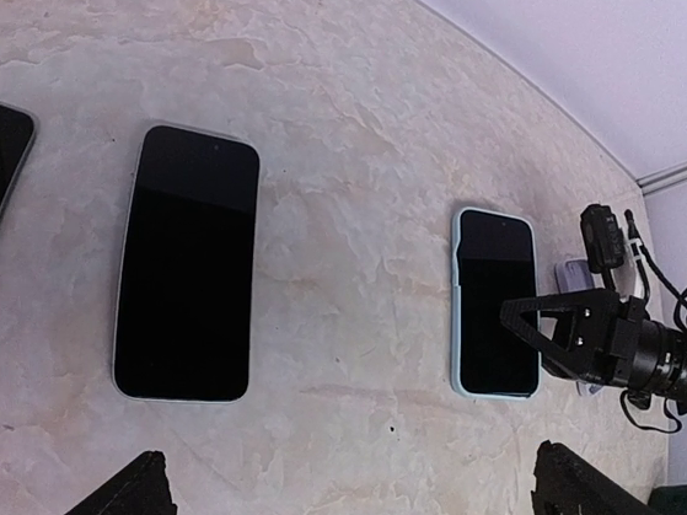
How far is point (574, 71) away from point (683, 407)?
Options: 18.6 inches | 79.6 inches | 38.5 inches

18.6 inches

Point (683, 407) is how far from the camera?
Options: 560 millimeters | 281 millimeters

281 millimeters

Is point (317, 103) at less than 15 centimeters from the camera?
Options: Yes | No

No

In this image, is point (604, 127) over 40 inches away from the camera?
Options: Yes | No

No

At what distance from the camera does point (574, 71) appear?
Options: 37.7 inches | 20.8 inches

20.8 inches

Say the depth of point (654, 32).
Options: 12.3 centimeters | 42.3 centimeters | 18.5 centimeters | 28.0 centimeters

42.3 centimeters

